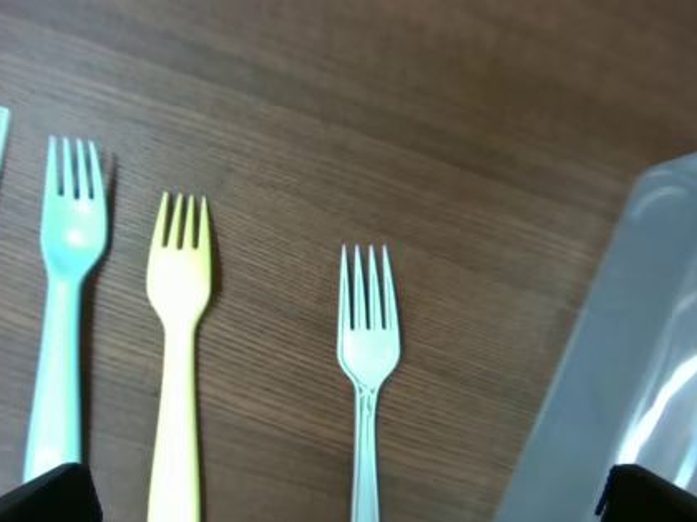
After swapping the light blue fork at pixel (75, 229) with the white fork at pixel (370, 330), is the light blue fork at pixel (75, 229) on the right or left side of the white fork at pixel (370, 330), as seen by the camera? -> right
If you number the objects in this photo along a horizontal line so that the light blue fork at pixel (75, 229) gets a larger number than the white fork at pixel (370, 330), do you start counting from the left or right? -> right
